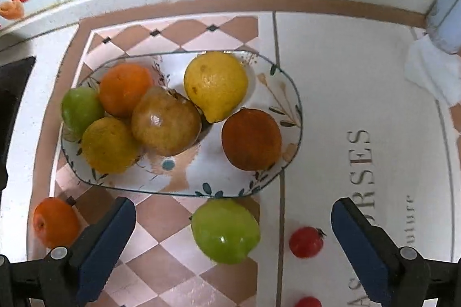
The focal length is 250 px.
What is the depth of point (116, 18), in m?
0.349
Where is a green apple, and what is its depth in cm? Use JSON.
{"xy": [226, 230], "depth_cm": 19.0}
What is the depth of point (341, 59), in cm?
28.9
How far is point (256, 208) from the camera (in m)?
0.241
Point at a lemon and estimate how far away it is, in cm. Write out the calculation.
Pixel: (214, 77)
Opposite edges: (195, 57), (235, 106)
Apparent size = √((235 − 195)² + (106 − 57)²) = 63 px
Physical size ≈ 5.9 cm
Depth = focal length × physical size / apparent size = 250 × 5.9 / 63 = 23.4 cm
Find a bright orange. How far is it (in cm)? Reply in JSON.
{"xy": [56, 225], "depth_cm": 20.7}
